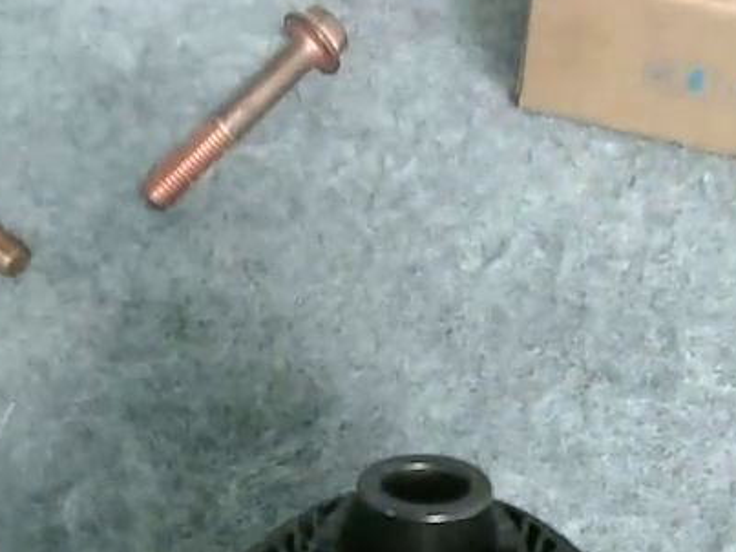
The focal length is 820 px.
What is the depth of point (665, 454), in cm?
20.7
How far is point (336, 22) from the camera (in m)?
0.24
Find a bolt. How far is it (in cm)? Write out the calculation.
Location: (316, 37)
Opposite edges: (174, 202), (333, 18)
Size in pixels = √((333 − 174)² + (202 − 18)²) = 243 px
Physical size ≈ 7.0 cm
Distance from the camera = focal length × physical size ÷ size in pixels = 820 × 7.0 ÷ 243 = 23.6 cm
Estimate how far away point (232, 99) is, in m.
0.23
